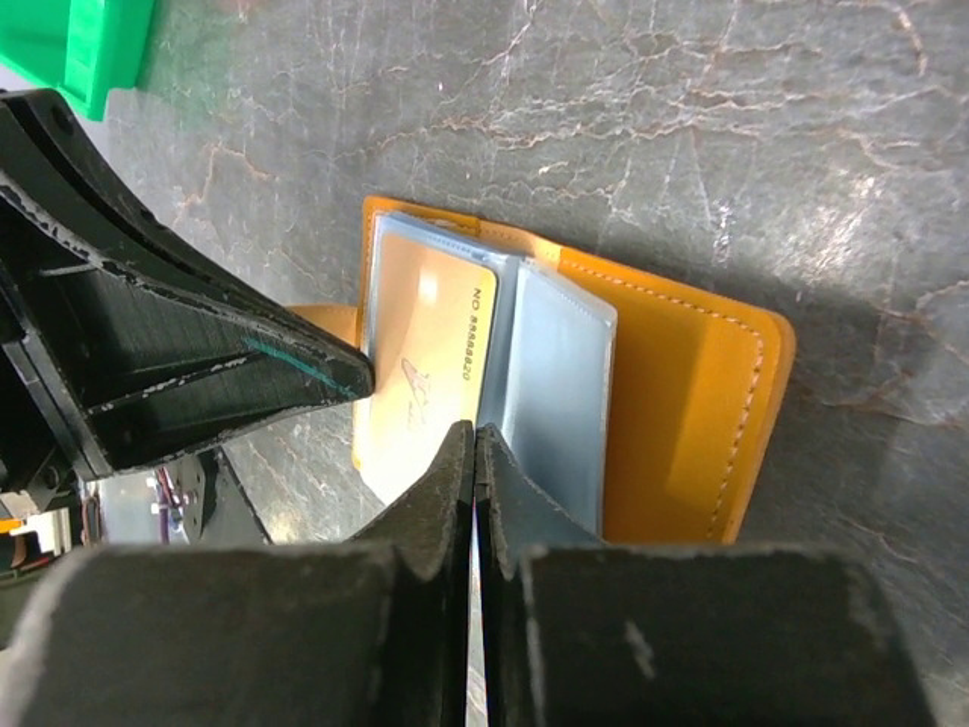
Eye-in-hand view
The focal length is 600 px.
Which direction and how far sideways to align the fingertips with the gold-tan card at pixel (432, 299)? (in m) Roughly 0.011 m left for the gold-tan card at pixel (432, 299).
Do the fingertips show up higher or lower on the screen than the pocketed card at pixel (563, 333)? In the photo, the fingertips appear lower than the pocketed card at pixel (563, 333).
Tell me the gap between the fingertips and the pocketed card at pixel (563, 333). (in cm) The gap is 4.0 cm.
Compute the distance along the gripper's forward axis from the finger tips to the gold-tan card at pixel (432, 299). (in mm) 40 mm from the fingertips.
